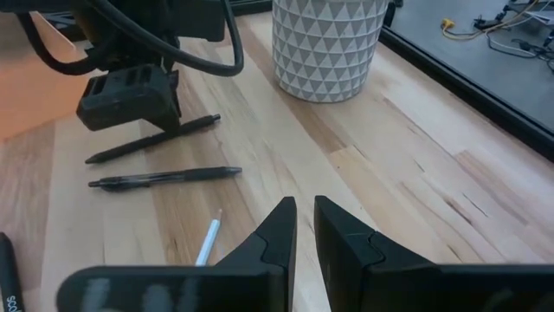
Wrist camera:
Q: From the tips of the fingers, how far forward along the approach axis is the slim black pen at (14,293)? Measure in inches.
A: 2.2
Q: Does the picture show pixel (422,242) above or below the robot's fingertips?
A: Below.
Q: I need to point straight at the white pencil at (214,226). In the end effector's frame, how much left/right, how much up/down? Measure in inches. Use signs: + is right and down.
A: -2.6, 3.3
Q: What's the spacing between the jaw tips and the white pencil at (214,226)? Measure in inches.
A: 5.9
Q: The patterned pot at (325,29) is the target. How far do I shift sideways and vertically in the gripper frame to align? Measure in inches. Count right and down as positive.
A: 1.5, -3.0
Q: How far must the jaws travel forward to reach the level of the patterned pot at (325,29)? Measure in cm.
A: 22.3
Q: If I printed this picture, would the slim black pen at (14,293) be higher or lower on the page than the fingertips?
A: Lower.
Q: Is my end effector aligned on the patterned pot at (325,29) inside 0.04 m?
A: Nope.
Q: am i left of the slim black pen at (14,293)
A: Nope.
